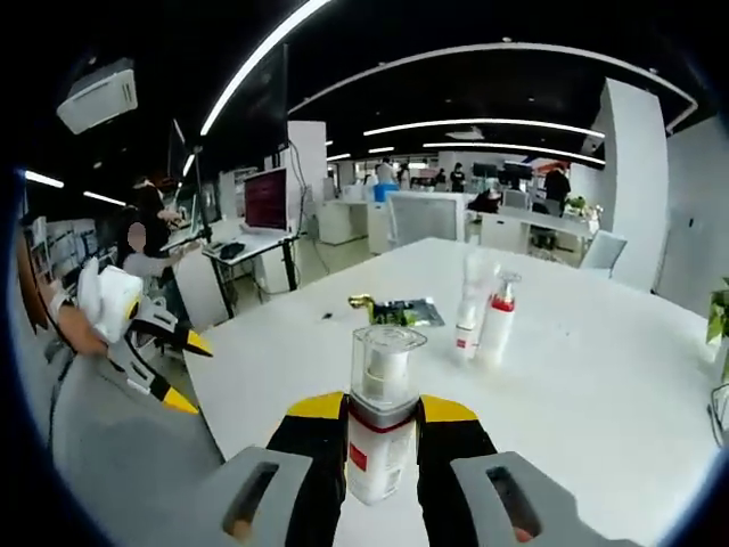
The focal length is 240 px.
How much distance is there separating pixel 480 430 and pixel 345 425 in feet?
0.17

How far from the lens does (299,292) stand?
676 mm

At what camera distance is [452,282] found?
702 millimetres

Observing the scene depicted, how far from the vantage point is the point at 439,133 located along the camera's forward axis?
4.96 m

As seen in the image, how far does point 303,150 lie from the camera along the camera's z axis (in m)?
4.10

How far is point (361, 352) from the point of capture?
9.6 centimetres

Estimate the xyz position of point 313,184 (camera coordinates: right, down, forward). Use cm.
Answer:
(-124.2, -193.6, 416.1)

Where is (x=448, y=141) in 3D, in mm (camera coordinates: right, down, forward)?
(1745, -3657, 5140)

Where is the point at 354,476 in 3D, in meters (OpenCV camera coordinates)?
(-0.014, 0.112, 0.108)

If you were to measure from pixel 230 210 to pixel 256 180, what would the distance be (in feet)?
15.70

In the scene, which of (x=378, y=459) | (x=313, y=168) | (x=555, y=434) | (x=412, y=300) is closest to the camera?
(x=378, y=459)

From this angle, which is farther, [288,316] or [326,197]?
[326,197]

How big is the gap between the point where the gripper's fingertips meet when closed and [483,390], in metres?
0.27

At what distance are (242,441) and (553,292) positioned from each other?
0.84m

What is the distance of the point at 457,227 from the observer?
1218 millimetres

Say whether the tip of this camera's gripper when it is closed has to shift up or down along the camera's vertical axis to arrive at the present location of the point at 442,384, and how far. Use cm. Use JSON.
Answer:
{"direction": "down", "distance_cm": 10.0}

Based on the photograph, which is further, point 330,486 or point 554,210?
point 554,210

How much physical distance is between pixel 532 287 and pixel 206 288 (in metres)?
2.02

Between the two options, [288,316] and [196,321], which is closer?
[288,316]

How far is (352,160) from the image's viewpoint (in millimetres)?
5347

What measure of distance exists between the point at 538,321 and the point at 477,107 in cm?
461.1

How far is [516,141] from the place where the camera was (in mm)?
4454

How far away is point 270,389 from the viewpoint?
13.48 inches

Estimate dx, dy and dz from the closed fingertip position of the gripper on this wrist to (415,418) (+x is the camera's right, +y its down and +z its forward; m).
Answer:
(0.005, 0.005, -0.030)

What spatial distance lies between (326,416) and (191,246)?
74.25 inches

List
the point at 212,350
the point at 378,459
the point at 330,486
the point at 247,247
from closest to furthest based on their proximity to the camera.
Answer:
the point at 330,486 → the point at 378,459 → the point at 212,350 → the point at 247,247

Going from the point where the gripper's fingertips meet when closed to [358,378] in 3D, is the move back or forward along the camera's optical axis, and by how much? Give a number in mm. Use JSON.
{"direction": "back", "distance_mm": 30}
